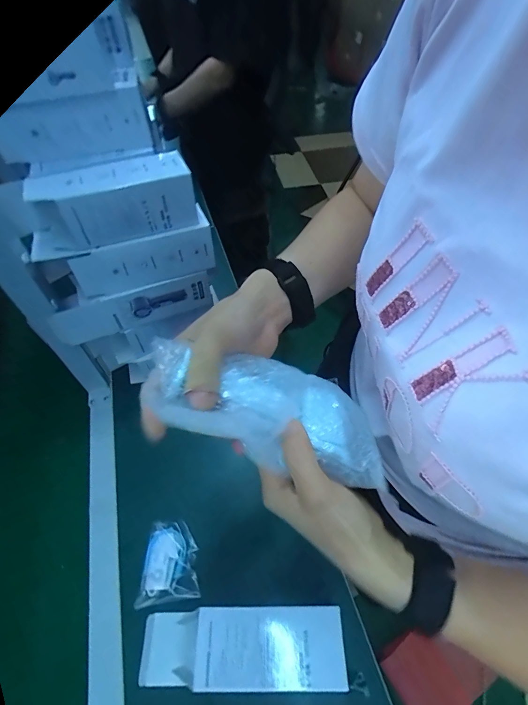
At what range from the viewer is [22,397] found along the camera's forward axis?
2.643ft

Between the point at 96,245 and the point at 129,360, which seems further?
the point at 129,360

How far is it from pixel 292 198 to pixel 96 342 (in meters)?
1.665

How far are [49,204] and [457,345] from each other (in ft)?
1.423

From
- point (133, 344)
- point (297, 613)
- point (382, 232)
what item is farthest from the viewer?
point (133, 344)

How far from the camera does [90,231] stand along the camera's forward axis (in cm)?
42.1

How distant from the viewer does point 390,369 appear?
0.219 m

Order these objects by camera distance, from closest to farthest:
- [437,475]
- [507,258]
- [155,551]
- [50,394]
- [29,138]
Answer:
[507,258]
[437,475]
[29,138]
[155,551]
[50,394]

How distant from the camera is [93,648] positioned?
451 mm

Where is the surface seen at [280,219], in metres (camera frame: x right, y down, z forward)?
(0.088, -0.726, 1.903)

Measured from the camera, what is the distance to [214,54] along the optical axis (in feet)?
3.120

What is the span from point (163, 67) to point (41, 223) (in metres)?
0.865

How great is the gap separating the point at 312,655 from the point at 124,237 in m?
0.536

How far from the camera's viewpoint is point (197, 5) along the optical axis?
847 millimetres

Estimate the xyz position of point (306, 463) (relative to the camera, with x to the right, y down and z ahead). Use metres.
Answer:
(0.030, 0.078, 0.245)

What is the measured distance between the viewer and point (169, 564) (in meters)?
0.473

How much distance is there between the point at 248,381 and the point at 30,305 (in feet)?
1.269

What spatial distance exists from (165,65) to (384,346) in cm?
120.3

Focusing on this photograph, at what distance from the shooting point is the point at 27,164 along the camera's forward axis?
1.436 feet

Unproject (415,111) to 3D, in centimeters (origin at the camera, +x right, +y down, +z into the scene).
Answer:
(9.2, -14.6, 21.2)

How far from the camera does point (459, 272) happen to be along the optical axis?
18.4 cm

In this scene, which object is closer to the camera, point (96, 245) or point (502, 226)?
point (502, 226)

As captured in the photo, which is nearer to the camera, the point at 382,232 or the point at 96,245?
the point at 382,232
